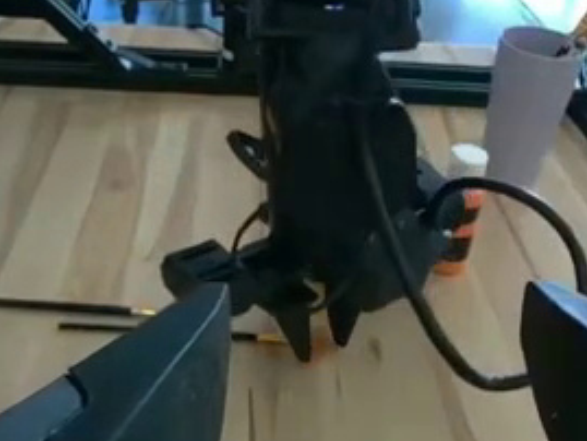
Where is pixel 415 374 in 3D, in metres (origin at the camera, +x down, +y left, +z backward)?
(0.099, -0.079, -0.457)

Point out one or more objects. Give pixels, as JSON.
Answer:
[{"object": "orange bottle", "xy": [463, 232]}]

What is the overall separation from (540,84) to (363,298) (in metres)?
0.33

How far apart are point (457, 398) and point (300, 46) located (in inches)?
9.81

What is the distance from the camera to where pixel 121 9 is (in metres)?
2.91

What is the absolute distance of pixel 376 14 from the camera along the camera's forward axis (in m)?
0.32

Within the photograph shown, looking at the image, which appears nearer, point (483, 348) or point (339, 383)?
point (339, 383)

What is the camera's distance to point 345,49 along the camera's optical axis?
1.022 feet

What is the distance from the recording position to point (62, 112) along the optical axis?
709 millimetres

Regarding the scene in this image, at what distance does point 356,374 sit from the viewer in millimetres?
454

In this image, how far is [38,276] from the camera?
51.0cm

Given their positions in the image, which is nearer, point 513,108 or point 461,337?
point 461,337

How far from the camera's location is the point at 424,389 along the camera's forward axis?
448mm

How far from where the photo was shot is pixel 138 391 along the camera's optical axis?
0.235ft

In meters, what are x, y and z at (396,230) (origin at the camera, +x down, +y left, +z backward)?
(0.004, -0.049, -0.336)

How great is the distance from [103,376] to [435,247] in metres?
0.30

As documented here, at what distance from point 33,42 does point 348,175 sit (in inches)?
23.95

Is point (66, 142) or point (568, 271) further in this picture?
point (66, 142)
